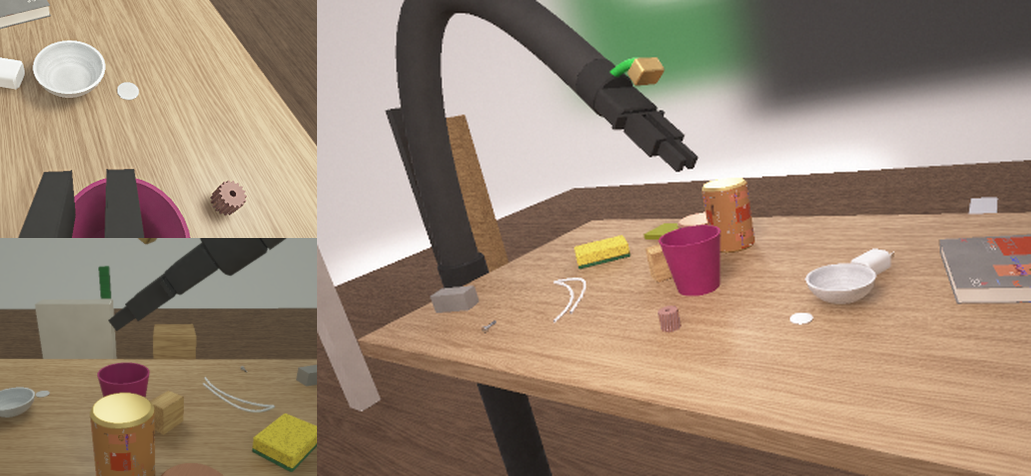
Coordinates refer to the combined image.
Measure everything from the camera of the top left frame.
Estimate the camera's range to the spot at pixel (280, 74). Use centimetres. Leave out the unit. 176.6
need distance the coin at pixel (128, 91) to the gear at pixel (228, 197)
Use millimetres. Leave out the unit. 157
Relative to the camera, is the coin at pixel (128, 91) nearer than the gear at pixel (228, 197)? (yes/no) no
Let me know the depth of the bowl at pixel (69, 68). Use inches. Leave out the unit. 14.3
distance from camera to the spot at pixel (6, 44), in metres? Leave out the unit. 0.370
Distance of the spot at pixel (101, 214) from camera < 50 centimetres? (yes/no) yes
